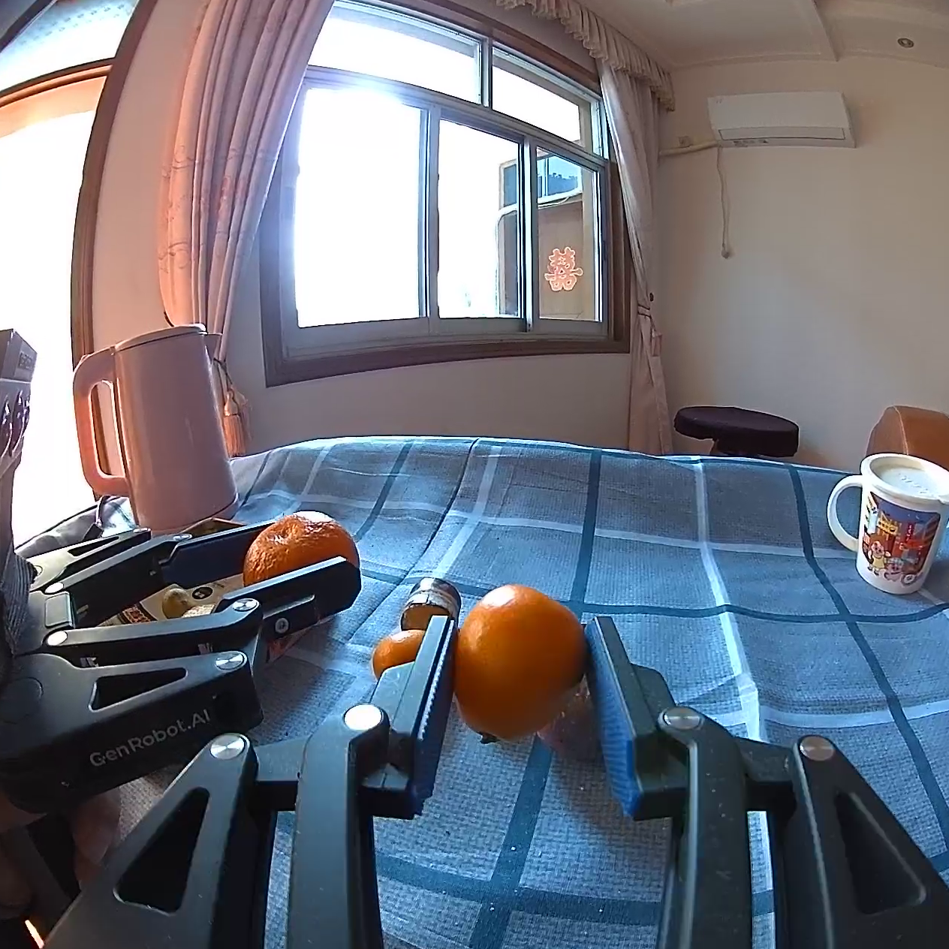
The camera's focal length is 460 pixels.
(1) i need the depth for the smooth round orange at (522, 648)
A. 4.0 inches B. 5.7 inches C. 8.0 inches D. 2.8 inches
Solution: A. 4.0 inches
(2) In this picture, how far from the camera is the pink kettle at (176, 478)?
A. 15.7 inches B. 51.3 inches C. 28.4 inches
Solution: A. 15.7 inches
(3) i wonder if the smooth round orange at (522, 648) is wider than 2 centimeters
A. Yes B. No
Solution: A. Yes
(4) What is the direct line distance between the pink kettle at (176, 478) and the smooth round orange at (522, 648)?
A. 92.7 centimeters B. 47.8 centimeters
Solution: B. 47.8 centimeters
